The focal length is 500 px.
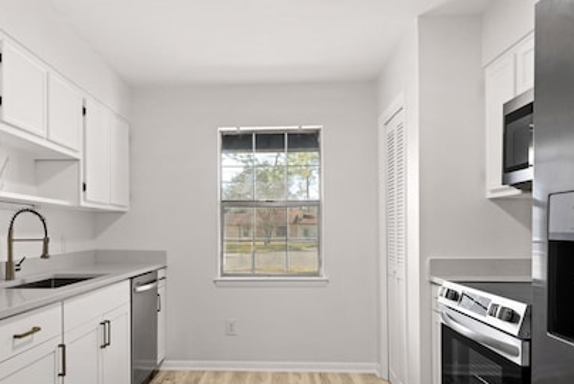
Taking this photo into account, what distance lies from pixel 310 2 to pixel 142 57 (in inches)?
57.4

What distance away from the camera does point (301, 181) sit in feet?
14.8

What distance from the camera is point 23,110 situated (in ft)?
8.22

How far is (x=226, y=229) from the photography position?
4.47 meters

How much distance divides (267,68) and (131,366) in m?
2.45

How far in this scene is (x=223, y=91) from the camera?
446 centimetres

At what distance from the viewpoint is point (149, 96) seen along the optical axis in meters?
4.45

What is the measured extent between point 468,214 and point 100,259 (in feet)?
9.81

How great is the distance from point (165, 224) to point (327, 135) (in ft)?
5.25

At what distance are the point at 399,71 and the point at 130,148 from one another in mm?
2332

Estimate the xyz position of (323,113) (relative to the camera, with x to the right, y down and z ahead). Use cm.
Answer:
(30, -67, 443)

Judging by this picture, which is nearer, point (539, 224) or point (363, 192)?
point (539, 224)

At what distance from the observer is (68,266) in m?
3.63

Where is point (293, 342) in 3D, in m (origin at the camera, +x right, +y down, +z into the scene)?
(0.05, 1.29, 4.27)

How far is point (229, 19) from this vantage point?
312 cm

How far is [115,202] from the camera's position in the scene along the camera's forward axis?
154 inches

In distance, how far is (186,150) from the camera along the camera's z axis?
4400 mm

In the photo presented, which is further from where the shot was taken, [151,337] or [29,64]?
[151,337]

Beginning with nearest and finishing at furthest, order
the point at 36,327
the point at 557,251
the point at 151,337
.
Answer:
1. the point at 557,251
2. the point at 36,327
3. the point at 151,337

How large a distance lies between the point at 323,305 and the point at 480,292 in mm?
2202

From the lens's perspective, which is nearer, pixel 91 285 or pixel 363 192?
pixel 91 285

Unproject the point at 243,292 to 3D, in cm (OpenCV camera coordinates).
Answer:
(-38, 87, 430)

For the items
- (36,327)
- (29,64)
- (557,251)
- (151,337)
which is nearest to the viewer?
(557,251)
